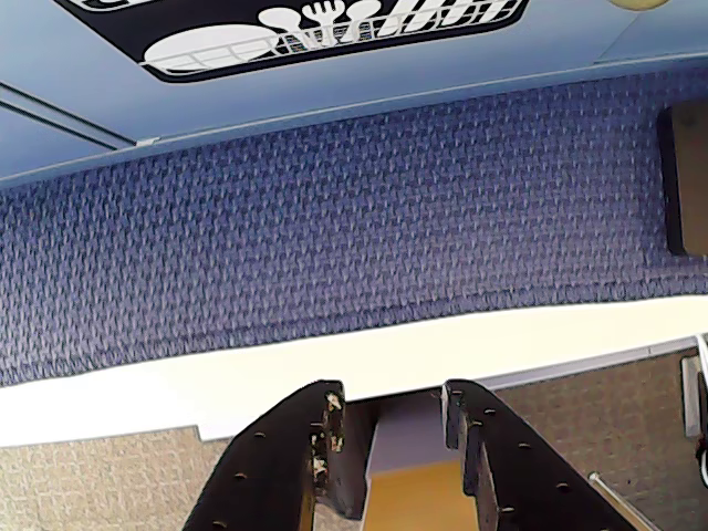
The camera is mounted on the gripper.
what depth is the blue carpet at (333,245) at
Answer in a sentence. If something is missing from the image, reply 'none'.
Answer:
Its depth is about 32 cm.
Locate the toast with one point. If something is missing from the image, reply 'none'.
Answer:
none
